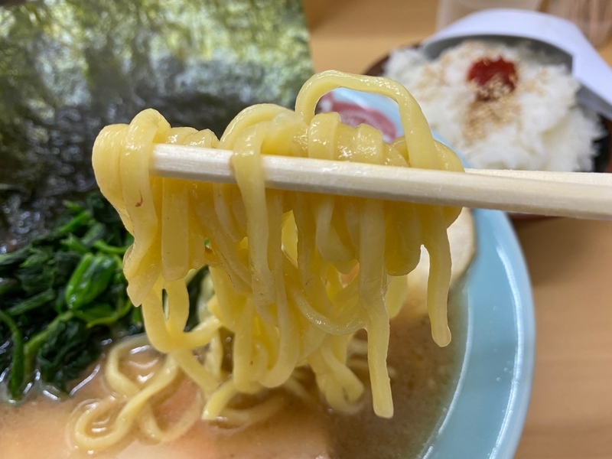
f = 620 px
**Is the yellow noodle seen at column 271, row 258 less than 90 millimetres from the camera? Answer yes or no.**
no

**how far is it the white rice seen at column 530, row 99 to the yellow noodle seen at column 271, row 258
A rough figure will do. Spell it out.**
one hundred eighty-three millimetres

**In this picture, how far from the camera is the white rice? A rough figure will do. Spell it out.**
two hundred eighty-six millimetres

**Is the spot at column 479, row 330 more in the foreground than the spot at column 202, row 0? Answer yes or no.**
yes

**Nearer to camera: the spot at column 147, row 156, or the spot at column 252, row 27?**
the spot at column 147, row 156

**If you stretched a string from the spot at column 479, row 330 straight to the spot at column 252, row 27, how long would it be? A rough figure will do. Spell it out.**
one hundred eighty-three millimetres

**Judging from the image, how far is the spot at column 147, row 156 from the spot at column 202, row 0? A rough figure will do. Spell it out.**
one hundred eighty-eight millimetres

